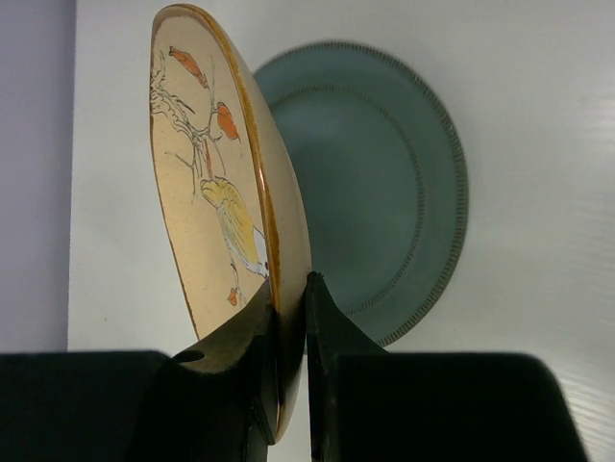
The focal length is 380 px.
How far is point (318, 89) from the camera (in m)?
0.272
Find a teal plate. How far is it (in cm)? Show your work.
Location: (385, 192)
Edge pixels: (336, 41), (421, 318)
Size in pixels = sqrt((421 - 336)^2 + (318 - 41)^2) = 290 px
Physical size ≈ 19.7 cm
Depth = focal length * physical size / size in pixels = 380 * 19.7 / 290 = 25.8 cm
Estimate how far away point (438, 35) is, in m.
0.231
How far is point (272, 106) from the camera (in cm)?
29.6
